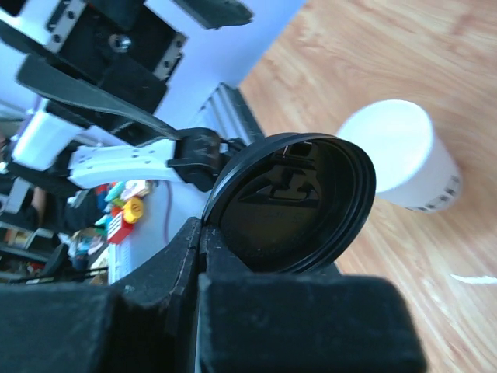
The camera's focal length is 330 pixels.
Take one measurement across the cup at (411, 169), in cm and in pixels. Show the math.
Actual span ≈ 12.7 cm
Edges: (369, 105), (439, 210)
Span in pixels = √((439 - 369)² + (210 - 105)²) = 126 px
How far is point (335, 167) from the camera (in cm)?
16.7
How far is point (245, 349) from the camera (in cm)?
3.0
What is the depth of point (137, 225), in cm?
91.0
